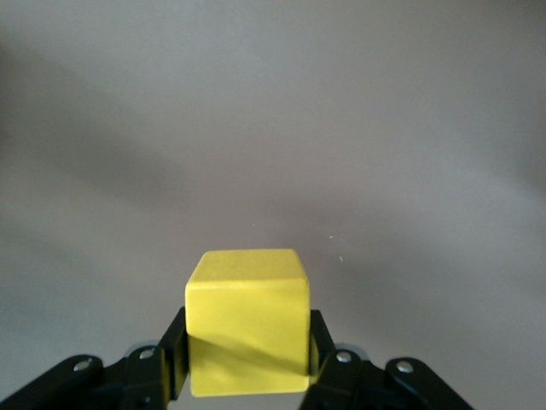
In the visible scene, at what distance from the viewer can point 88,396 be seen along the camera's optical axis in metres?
0.10

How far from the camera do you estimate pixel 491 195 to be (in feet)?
1.18

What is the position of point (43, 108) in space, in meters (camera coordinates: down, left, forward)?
(-0.110, 0.260, 0.368)

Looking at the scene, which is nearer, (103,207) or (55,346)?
(103,207)

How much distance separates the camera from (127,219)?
39.5 centimetres

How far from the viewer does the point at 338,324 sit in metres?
0.41

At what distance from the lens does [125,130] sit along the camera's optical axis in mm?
368

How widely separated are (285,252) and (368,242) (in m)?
0.23

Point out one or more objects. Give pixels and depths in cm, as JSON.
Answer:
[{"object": "yellow block", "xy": [248, 320], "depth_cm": 13.6}]

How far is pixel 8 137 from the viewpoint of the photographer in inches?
14.94

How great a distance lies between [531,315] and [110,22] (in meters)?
0.58

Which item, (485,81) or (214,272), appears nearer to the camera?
(214,272)

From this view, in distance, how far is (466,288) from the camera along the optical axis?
0.39m

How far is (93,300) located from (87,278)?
0.03 metres

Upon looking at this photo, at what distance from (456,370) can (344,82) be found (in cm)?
38.1

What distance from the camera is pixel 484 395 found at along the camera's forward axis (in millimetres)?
424

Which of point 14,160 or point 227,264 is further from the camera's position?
point 14,160

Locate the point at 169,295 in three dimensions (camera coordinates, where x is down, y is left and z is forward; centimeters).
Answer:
(11.3, 13.4, 41.8)
